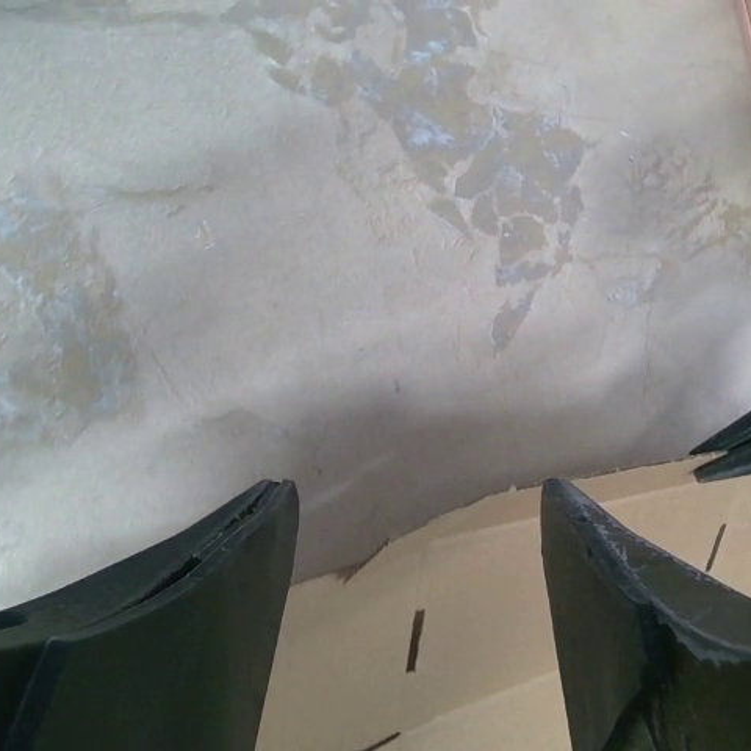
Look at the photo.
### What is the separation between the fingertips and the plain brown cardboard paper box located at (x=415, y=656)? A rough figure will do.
14 cm

